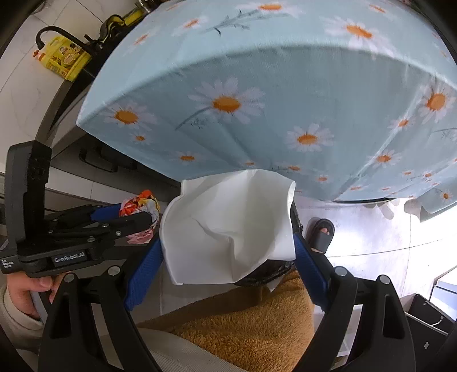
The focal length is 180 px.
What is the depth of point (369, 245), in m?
0.663
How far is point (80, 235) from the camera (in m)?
0.101
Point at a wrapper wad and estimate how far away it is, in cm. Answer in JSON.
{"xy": [137, 205], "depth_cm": 17.4}
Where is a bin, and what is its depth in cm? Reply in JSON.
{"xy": [266, 270], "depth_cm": 36.7}
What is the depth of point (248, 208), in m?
0.104
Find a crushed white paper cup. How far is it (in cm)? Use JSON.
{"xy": [228, 226], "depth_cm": 10.2}
